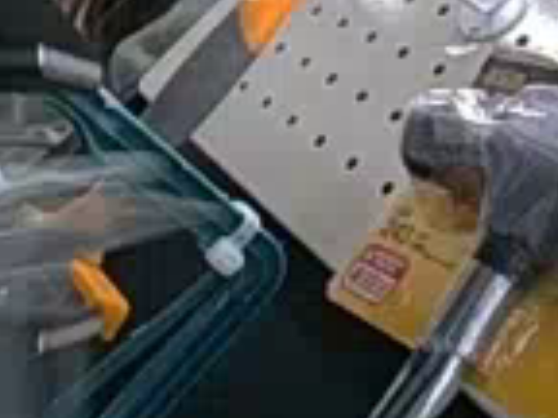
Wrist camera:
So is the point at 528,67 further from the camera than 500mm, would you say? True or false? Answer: false
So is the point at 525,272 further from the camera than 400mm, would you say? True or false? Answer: false
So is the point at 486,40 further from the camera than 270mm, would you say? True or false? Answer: true
